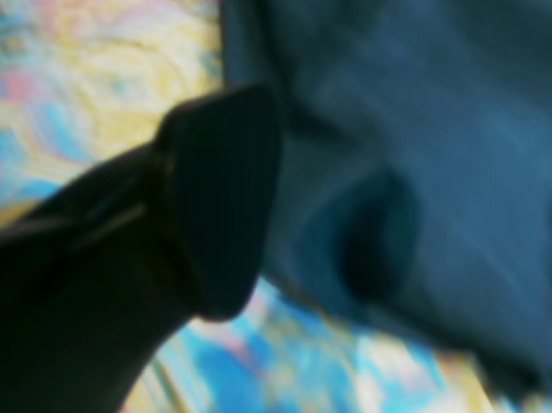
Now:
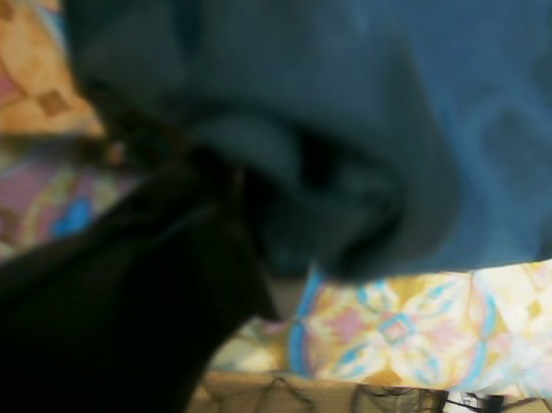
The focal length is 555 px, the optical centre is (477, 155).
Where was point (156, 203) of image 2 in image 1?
on the gripper
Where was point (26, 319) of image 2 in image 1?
on the gripper
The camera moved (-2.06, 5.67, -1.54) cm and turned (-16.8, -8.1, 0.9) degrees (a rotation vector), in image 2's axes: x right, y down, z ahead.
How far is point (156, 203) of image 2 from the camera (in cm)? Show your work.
Same point in image 1: it moves with the camera, so can't triangulate
Depth ~ 7.4 cm
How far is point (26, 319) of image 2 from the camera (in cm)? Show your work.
Same point in image 1: it moves with the camera, so can't triangulate
Depth ~ 5.5 cm
